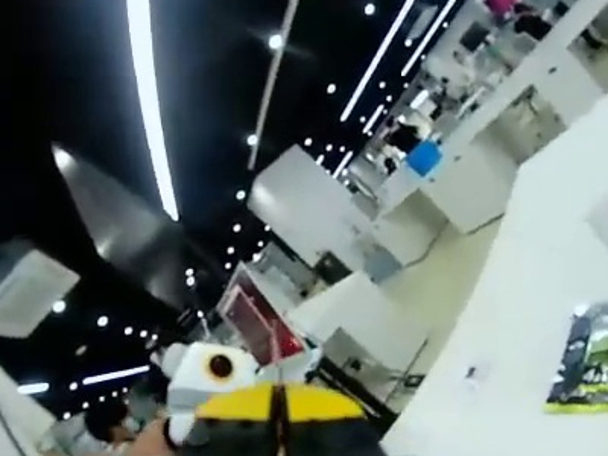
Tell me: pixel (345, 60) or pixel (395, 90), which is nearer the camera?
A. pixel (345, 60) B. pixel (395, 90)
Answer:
A
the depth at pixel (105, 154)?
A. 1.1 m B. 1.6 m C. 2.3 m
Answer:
C
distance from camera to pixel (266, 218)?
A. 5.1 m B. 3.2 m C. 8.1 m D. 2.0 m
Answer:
A
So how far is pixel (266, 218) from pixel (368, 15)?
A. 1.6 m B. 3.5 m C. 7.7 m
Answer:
B
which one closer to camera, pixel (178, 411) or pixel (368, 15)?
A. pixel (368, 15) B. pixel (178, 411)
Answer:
B
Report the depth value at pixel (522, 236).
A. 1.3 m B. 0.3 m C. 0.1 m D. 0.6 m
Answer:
D
